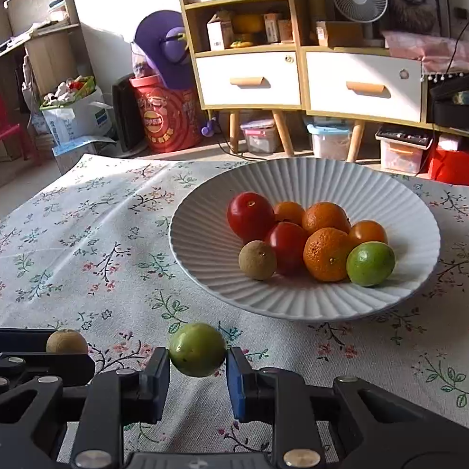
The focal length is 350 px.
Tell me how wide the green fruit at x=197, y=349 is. approx. 2.2 centimeters
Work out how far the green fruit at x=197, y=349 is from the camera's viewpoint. approx. 13.5 centimeters
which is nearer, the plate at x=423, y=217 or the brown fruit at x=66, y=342 the brown fruit
